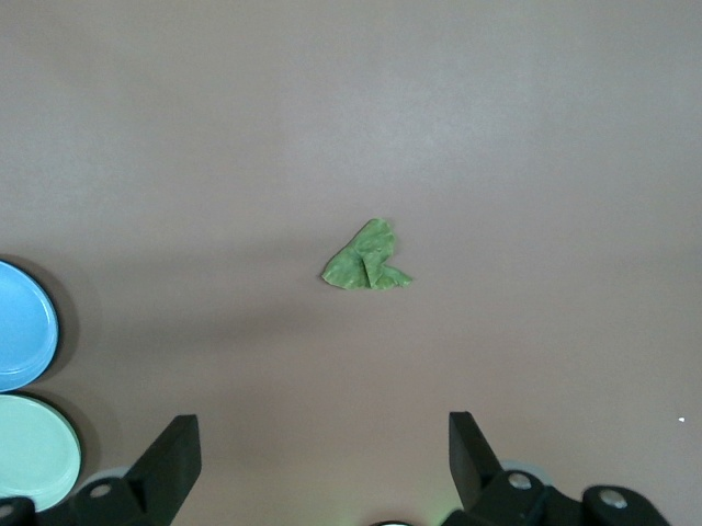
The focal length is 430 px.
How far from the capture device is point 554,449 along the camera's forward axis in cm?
67.5

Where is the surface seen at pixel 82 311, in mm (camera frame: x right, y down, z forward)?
(-396, 69, 616)

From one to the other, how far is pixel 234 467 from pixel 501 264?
52.0 centimetres

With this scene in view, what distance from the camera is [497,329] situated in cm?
63.4

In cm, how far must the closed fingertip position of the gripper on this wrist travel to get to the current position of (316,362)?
48.4

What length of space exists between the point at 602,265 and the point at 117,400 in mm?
755

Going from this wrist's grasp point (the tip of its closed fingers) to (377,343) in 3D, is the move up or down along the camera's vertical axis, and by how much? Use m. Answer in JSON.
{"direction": "down", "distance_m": 0.058}

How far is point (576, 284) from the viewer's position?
623mm

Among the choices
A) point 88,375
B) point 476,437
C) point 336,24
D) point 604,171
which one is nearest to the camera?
point 476,437

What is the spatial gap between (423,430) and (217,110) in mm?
560

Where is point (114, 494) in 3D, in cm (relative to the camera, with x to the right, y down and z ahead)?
(-5.8, 5.6, 10.2)

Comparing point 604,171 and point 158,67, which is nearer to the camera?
point 158,67

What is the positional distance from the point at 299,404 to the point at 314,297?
17.3cm

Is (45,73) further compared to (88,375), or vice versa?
(88,375)

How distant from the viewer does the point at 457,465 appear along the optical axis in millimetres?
139

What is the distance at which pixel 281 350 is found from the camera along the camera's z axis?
0.634 meters

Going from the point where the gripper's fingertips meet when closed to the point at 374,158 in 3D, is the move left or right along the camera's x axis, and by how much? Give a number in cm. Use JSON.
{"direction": "right", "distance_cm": 4.0}

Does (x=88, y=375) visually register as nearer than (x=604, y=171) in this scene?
No

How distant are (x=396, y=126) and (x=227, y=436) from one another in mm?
529

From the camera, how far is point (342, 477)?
2.221 feet

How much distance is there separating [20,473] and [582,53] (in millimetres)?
1018

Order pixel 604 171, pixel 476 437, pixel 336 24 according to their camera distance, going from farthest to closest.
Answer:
pixel 604 171 → pixel 336 24 → pixel 476 437

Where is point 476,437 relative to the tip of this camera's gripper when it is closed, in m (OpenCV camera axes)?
(0.048, -0.007, -0.035)

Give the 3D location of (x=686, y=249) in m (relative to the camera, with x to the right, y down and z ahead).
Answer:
(0.487, -0.023, 0.615)

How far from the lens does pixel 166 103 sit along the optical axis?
563 millimetres

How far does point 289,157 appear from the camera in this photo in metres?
0.580

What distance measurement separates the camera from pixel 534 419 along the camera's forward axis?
2.180 feet
